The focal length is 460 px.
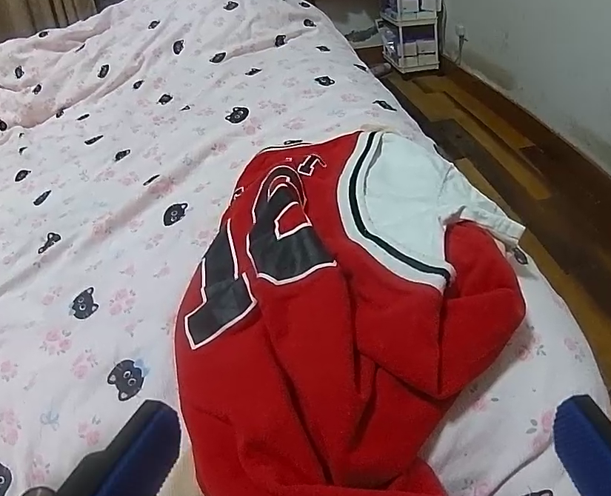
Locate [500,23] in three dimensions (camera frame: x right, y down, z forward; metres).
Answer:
(0.652, -0.800, 1.353)

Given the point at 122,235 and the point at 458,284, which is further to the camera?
the point at 122,235

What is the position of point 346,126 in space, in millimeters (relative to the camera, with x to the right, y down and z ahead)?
(44, -137, 501)

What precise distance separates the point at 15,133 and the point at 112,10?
36.0 cm

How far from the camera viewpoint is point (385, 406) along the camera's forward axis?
0.225 meters

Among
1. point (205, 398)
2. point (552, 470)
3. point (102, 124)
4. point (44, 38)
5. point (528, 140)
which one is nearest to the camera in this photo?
point (552, 470)

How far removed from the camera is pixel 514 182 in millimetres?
1252

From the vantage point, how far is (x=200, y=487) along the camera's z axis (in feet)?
0.745

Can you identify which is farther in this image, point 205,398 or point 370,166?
point 370,166

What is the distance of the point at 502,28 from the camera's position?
4.423ft

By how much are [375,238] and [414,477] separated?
149 mm

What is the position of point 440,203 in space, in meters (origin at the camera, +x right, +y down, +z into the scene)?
(0.097, -0.033, 0.320)

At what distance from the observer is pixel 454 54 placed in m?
1.789

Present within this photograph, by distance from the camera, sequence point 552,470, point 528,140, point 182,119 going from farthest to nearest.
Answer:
point 528,140 → point 182,119 → point 552,470

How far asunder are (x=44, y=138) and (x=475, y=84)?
5.034ft

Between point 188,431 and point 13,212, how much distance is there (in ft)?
1.621

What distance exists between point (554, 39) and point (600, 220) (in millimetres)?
548

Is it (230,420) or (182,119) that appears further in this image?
(182,119)

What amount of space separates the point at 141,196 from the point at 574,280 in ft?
3.058

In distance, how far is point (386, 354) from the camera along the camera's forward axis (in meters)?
0.231

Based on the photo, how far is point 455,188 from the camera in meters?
0.359

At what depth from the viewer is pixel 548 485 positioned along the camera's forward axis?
0.201 meters

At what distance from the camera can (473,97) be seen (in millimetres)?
1699
